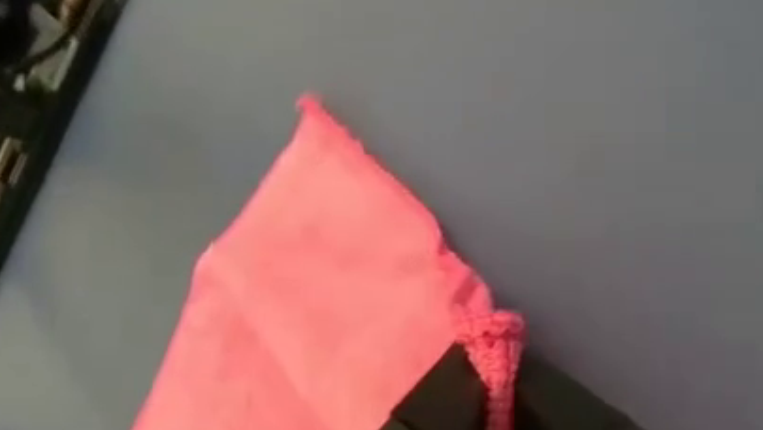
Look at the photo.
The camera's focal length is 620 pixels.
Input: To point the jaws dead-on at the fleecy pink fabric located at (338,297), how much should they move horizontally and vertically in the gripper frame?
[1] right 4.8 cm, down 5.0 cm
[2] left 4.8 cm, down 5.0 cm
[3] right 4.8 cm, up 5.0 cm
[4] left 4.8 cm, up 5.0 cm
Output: 2
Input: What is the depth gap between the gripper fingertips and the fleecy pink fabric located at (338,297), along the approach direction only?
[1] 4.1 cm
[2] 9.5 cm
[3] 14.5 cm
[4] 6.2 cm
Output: 3
